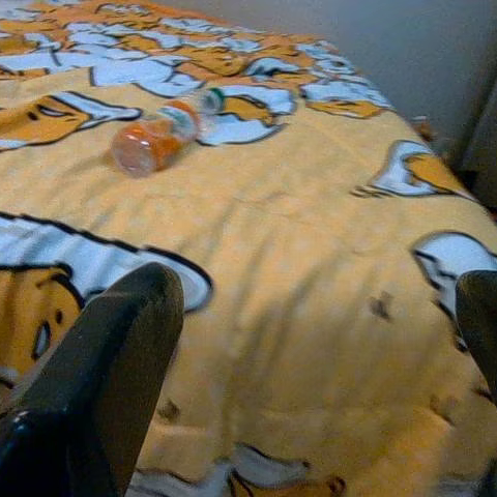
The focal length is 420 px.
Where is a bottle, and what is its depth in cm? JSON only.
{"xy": [145, 147], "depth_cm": 42.9}
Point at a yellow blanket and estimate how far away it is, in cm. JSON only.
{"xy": [317, 235], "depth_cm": 38.9}
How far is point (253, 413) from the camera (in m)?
0.386
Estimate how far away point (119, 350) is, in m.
0.066
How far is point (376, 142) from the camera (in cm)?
57.1
